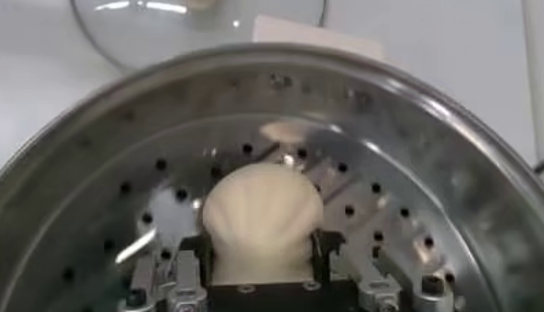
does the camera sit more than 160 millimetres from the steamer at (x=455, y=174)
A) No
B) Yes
B) Yes

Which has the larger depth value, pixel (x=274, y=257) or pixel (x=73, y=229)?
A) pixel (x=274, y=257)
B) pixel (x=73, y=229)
B) pixel (x=73, y=229)

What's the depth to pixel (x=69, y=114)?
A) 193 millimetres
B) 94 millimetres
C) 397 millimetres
A) 193 millimetres

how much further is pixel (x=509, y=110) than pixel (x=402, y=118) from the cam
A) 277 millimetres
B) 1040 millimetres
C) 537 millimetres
A) 277 millimetres

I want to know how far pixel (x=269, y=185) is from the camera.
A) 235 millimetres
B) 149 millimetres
A) 235 millimetres

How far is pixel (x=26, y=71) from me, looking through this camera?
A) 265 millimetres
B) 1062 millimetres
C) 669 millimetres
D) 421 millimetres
D) 421 millimetres

